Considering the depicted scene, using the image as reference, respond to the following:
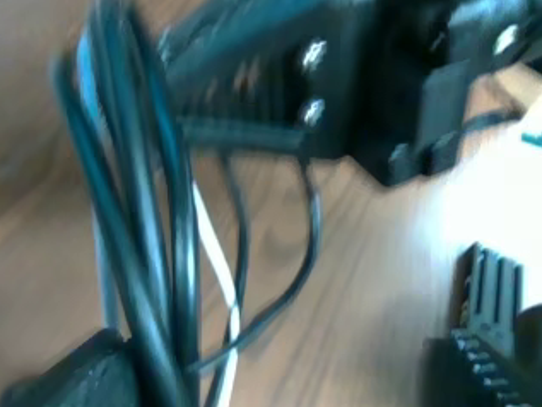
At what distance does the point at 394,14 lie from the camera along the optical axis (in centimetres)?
16.5

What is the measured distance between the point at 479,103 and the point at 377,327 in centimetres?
43.2

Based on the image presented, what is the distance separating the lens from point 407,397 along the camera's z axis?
48.3cm

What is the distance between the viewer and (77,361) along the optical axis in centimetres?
8.2

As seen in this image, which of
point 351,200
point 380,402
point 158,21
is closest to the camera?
point 380,402

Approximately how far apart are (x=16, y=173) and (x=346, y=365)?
1.077 ft

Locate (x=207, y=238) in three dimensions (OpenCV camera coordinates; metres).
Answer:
(-0.057, 0.031, 0.510)

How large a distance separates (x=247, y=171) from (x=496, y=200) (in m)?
0.326

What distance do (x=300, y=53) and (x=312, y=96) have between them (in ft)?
0.050

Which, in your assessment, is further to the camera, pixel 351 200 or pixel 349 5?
pixel 351 200

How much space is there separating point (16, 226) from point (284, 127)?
34.3 centimetres

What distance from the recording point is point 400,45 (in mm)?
168

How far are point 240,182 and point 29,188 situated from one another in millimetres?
194

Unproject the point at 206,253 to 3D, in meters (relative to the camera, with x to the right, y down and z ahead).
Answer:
(-0.057, 0.044, 0.501)

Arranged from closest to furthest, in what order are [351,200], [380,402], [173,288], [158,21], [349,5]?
[173,288]
[349,5]
[380,402]
[351,200]
[158,21]

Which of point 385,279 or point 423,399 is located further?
point 385,279

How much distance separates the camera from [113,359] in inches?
3.59

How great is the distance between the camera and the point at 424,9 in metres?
0.158

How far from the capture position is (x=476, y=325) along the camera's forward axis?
525 millimetres

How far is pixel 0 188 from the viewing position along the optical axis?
47.2 centimetres

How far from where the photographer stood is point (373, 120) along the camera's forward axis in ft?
0.601

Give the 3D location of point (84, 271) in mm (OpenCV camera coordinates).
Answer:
(-149, 53, 455)

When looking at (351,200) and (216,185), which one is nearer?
(216,185)
